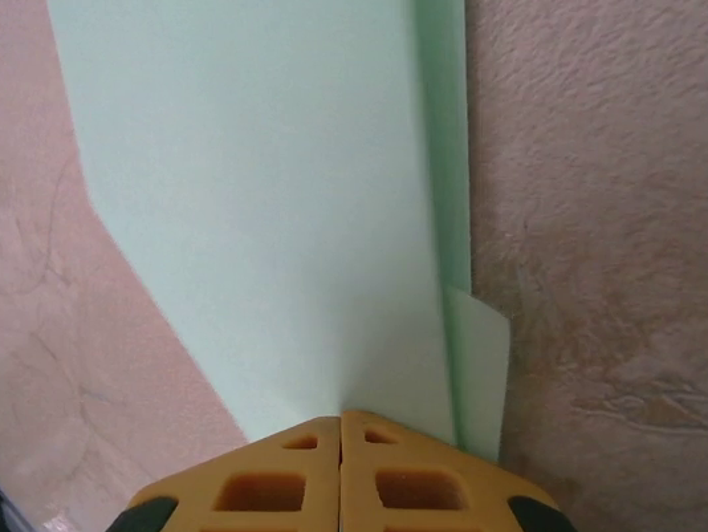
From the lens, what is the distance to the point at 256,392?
11.0 centimetres

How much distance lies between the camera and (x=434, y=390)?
79 millimetres

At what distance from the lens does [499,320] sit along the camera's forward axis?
72 millimetres

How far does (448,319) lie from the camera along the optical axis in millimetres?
75

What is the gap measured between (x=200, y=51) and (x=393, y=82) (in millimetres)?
39

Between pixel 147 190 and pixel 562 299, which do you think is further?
pixel 147 190

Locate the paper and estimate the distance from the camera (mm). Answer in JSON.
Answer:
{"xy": [277, 159], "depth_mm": 83}

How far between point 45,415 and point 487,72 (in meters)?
0.216

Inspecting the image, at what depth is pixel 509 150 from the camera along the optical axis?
6.4 centimetres

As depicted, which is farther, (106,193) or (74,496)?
(74,496)

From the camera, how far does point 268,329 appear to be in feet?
0.326

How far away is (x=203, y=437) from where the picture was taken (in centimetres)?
13.3

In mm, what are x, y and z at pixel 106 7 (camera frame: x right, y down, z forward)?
(-48, -51, 98)

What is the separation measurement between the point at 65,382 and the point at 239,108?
0.463 ft

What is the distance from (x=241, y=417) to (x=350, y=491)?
0.057 meters

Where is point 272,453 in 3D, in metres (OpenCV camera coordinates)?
(-0.012, 0.027, 0.076)

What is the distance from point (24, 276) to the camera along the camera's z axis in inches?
6.72

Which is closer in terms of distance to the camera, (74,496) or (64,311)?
(64,311)
